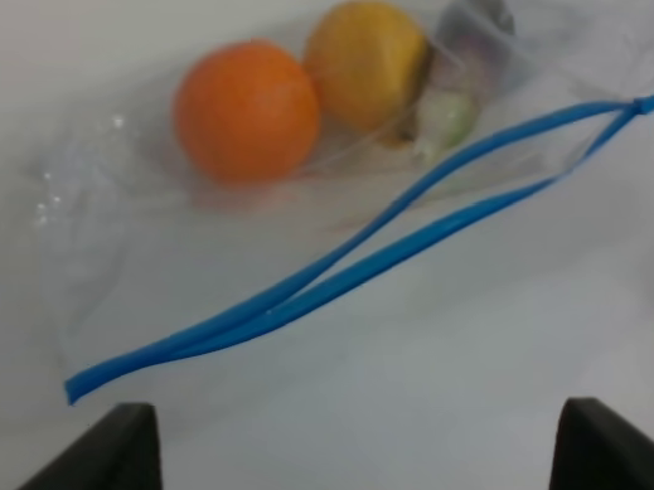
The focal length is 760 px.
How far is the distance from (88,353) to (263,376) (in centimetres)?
7.5

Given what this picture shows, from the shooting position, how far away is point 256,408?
28.1 cm

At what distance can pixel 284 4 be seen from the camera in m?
0.413

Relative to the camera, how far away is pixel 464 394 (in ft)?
0.946

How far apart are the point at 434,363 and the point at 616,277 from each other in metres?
0.087

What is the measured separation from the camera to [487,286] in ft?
1.027

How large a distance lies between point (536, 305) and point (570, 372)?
0.098 feet

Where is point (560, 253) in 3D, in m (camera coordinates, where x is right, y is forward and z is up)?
(0.098, 0.323, -0.004)

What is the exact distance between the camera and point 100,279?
1.073ft

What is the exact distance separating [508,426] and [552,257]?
0.256 feet

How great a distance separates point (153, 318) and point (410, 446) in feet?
0.389

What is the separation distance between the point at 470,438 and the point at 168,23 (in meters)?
0.260

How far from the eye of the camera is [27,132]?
0.362 meters

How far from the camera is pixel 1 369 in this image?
295 millimetres

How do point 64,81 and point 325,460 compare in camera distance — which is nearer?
point 325,460

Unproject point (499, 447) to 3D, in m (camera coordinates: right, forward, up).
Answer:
(0.063, 0.278, -0.074)

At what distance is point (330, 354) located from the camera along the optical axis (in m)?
0.295

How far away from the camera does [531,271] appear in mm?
318

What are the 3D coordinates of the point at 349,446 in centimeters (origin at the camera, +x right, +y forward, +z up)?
(0.8, 27.6, -7.3)
